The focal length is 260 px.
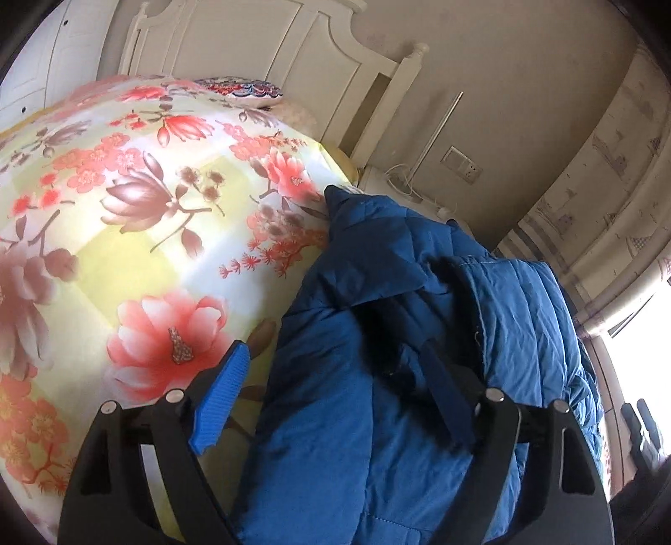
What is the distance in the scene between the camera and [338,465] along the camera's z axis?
3.64 inches

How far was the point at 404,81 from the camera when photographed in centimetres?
69.9

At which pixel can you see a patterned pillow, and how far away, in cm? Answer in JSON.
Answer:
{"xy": [238, 90], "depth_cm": 55.3}

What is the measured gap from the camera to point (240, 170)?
208 millimetres

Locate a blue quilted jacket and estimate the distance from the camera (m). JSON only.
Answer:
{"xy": [377, 377], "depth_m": 0.137}

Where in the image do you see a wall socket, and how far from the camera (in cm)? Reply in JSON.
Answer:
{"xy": [461, 164], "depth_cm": 88.9}

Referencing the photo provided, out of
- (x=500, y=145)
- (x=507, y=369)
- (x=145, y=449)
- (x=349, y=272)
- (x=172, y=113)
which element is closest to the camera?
(x=145, y=449)

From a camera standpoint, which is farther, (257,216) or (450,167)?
(450,167)

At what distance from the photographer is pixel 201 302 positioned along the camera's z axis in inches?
5.48

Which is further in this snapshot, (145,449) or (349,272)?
(349,272)

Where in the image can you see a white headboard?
(251, 37)

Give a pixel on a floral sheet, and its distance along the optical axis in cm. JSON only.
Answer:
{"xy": [125, 218], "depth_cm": 11.4}

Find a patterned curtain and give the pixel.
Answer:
(607,188)

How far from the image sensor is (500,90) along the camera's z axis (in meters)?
0.646

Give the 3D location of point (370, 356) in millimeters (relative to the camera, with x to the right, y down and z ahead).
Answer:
(21, 45, 142)

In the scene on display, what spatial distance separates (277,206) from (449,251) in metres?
0.155

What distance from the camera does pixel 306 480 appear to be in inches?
3.23

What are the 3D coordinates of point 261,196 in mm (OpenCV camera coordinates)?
(-65, -71, 218)

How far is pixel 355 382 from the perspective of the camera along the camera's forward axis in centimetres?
12.6

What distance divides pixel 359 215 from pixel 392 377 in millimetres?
126

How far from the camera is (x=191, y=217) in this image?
154 mm

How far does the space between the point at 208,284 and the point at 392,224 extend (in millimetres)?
131

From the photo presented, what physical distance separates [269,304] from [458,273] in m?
0.118
